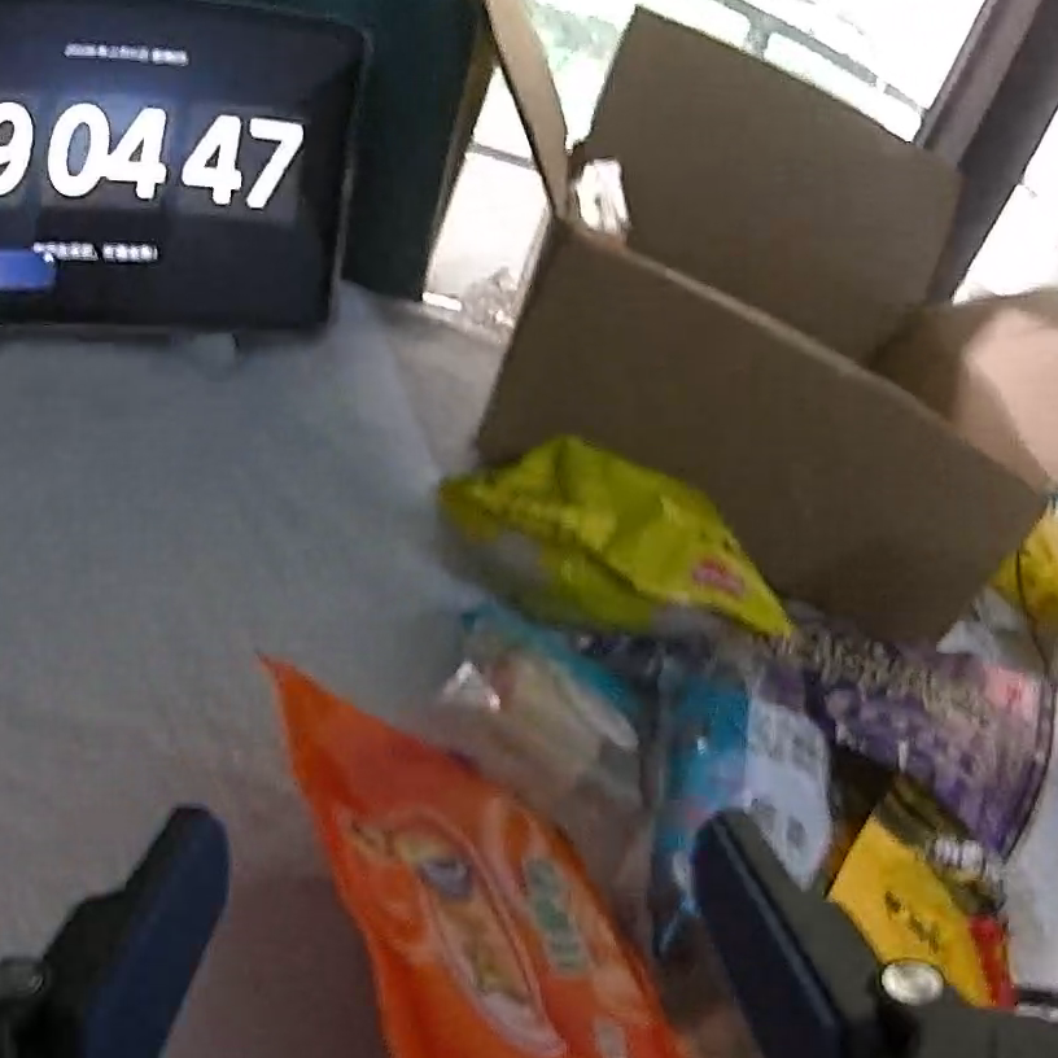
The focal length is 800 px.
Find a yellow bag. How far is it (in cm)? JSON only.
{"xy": [591, 540], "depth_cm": 26.7}
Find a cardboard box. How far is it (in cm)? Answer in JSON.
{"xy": [765, 353], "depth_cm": 28.4}
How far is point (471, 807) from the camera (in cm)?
19.2
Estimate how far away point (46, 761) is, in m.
0.21
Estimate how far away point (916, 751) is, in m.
0.24
